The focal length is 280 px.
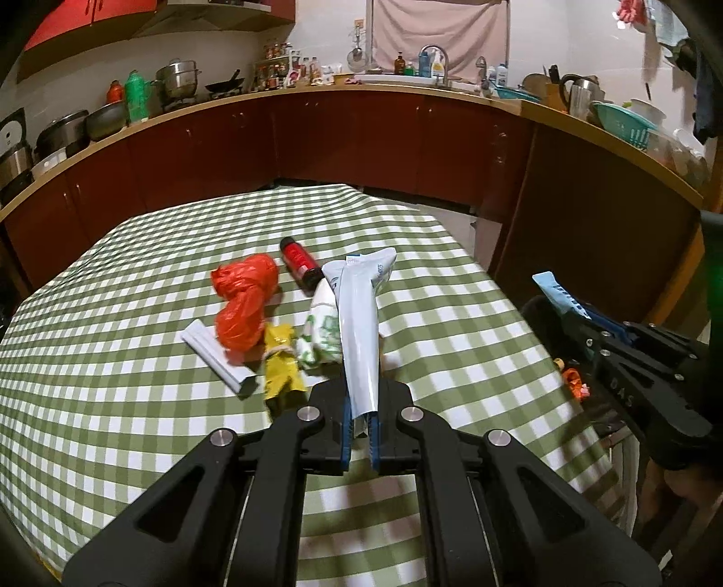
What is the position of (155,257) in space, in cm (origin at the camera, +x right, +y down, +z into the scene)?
(-28.1, -4.7, 30.1)

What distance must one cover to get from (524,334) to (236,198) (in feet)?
1.65

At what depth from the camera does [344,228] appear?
33.5cm

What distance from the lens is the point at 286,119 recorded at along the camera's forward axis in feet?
5.30

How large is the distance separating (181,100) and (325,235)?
1.73 metres

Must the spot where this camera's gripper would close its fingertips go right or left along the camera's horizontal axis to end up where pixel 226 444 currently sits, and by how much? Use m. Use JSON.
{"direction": "left", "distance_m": 0.036}

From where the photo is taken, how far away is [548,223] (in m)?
0.52

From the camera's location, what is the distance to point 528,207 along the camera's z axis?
52.1 centimetres

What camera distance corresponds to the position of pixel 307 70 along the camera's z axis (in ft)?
5.36

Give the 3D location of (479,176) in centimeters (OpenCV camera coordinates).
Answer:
(71.8, -71.0, 149.9)

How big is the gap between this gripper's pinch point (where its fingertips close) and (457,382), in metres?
0.09

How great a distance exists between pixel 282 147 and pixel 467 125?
1.27m

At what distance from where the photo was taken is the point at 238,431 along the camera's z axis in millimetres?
152

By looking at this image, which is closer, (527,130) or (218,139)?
(527,130)

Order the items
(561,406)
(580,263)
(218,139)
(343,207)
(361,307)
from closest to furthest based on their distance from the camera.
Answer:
(361,307) → (561,406) → (343,207) → (580,263) → (218,139)

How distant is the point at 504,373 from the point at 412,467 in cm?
15.2

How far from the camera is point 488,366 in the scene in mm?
189

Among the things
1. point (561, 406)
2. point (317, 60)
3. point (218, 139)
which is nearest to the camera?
point (561, 406)

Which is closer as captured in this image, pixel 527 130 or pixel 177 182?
pixel 527 130

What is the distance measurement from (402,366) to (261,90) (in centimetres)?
239.5

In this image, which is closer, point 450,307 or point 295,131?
point 450,307

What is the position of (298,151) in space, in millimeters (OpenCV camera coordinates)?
(-454, -1002, 1766)

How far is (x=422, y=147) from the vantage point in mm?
1495

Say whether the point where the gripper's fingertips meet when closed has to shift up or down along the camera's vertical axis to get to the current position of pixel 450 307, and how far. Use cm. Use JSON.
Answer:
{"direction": "up", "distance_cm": 2.2}

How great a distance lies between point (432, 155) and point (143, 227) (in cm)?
156.0

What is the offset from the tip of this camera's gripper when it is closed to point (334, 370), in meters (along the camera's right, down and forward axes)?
(-0.020, 0.021, 0.062)

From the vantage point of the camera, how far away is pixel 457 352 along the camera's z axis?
0.646 feet
